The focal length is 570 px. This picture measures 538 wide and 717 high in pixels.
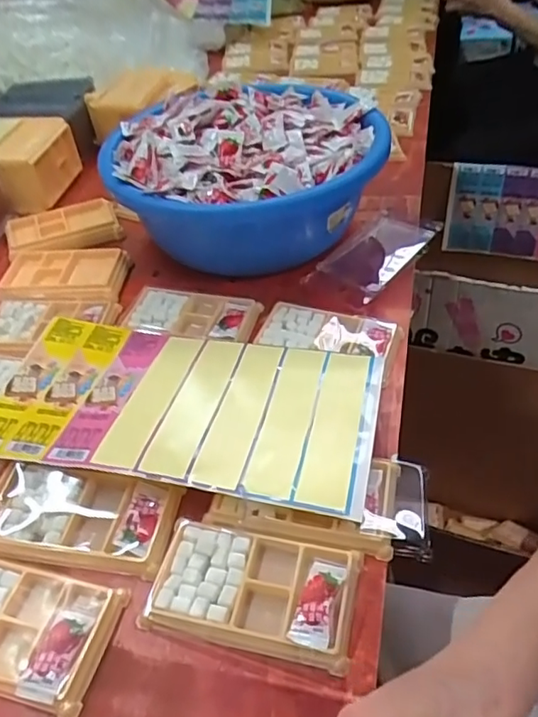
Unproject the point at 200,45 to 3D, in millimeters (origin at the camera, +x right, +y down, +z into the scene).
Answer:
(-141, -644, 1171)

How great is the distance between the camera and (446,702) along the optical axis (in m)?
0.237

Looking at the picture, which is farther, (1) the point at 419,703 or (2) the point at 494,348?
(2) the point at 494,348

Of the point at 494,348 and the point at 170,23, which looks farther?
the point at 170,23

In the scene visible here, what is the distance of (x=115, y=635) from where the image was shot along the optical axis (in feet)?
1.242

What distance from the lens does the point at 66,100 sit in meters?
0.877

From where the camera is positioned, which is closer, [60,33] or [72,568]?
[72,568]

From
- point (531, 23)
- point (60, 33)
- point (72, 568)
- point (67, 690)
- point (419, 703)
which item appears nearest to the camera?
point (419, 703)

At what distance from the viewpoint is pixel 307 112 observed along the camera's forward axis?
0.671 m

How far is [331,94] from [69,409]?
0.487 metres

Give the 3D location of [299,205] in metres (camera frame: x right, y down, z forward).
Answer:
(0.029, -0.145, 0.539)

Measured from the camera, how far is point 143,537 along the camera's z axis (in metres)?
0.415

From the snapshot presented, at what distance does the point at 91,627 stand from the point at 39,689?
0.143 feet

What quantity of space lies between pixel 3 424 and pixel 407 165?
2.142ft

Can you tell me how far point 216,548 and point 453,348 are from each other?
1.957 ft

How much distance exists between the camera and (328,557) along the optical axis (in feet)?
1.308

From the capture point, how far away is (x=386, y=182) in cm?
77.5

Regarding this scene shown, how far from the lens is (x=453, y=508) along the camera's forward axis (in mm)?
1122

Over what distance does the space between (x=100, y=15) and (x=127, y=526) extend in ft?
3.615

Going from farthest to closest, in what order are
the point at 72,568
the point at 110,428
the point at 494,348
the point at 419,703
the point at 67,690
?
the point at 494,348
the point at 110,428
the point at 72,568
the point at 67,690
the point at 419,703

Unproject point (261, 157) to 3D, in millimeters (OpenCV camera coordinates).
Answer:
(-8, -216, 609)

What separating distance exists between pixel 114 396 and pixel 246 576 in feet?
0.660

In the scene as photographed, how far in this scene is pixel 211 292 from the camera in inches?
24.43
